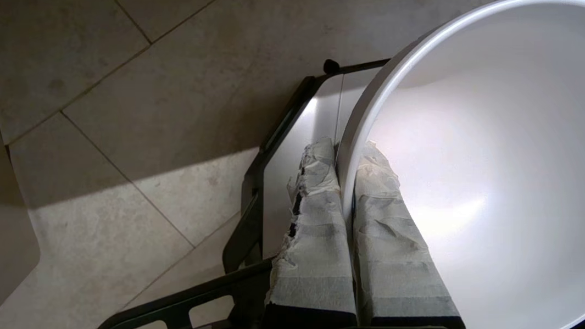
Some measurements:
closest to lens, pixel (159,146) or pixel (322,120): pixel (322,120)
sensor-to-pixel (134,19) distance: 24 inches
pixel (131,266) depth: 26 inches
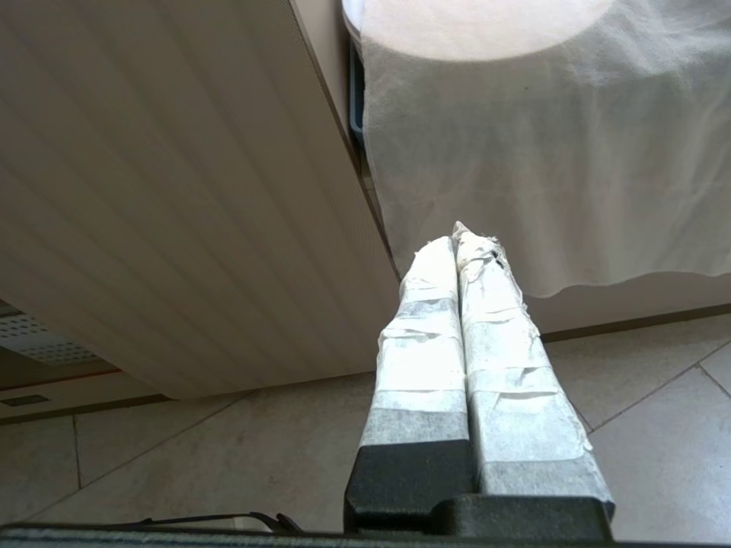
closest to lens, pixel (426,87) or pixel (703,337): pixel (426,87)
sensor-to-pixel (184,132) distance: 14 inches
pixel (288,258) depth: 19 inches
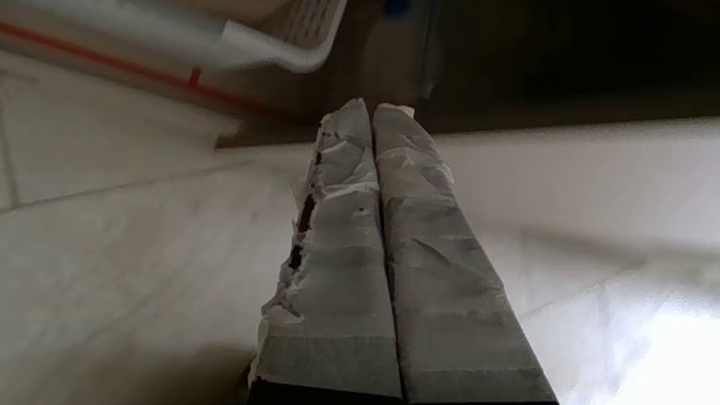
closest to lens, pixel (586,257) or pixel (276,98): pixel (276,98)
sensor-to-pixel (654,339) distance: 48 inches
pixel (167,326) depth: 27 inches
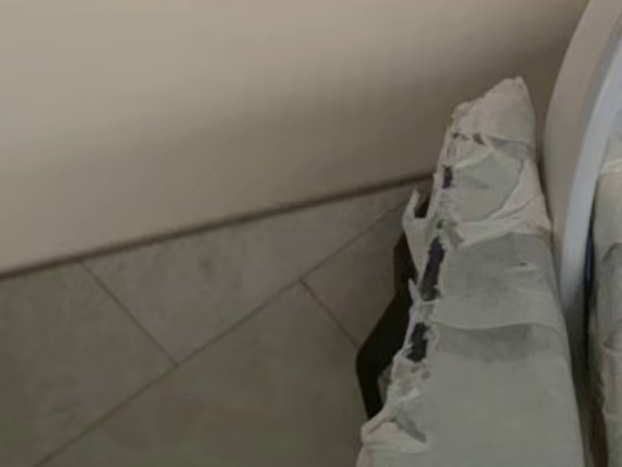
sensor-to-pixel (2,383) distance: 49 inches
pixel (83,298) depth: 48 inches
